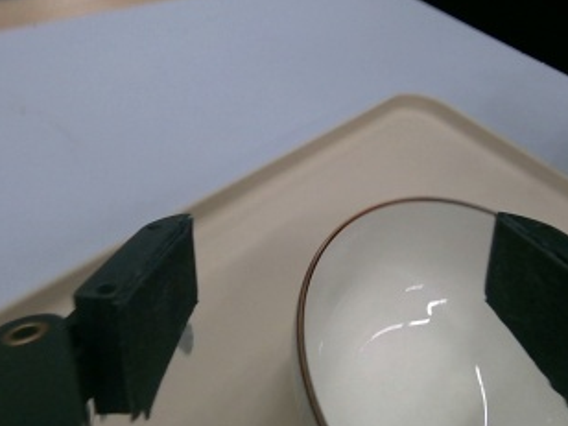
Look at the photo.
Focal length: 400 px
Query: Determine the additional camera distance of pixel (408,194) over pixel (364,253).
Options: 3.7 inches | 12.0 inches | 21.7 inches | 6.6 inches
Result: 3.7 inches
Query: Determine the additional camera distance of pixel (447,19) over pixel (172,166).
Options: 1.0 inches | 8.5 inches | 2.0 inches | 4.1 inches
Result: 8.5 inches
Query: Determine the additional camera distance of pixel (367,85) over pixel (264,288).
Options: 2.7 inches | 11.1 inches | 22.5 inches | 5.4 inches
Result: 5.4 inches
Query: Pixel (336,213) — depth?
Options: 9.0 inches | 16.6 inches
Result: 9.0 inches
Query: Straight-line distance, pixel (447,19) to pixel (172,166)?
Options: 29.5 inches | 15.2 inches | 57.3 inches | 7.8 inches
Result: 15.2 inches
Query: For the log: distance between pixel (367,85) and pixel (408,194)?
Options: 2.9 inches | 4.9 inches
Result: 4.9 inches
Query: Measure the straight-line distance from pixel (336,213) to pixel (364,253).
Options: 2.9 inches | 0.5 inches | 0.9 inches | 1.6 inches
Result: 2.9 inches
